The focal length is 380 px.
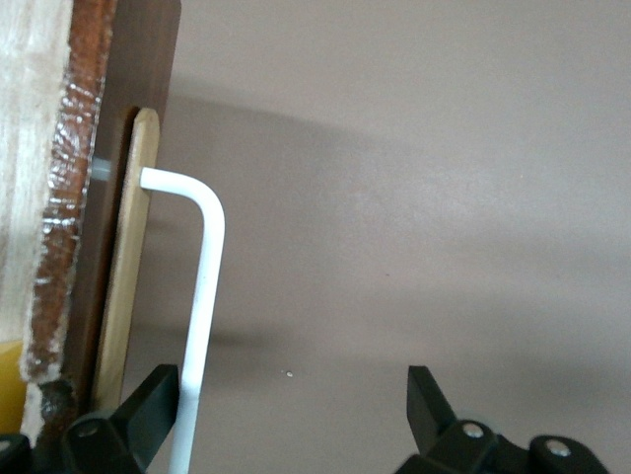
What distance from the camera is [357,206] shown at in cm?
29.3

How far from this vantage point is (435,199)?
30.2 centimetres

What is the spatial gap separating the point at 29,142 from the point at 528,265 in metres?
0.334

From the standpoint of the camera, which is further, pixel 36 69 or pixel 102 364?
pixel 102 364

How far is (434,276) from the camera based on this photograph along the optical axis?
0.997 feet

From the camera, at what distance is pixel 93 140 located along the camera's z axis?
0.339ft

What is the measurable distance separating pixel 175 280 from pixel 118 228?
0.155 m

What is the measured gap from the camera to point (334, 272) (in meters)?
0.292

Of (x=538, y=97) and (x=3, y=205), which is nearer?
(x=3, y=205)

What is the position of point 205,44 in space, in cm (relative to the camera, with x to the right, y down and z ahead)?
(-8.1, -14.1, 27.2)

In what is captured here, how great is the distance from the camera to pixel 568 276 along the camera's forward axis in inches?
12.62

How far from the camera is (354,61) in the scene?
0.289 meters

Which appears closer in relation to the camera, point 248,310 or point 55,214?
point 55,214

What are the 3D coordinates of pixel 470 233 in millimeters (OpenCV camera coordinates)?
(123, -6, 307)

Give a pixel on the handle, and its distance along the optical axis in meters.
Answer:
(204, 286), 0.128 meters

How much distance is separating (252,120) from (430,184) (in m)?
0.144

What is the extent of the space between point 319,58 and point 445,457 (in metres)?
0.272

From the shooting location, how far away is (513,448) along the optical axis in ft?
0.346
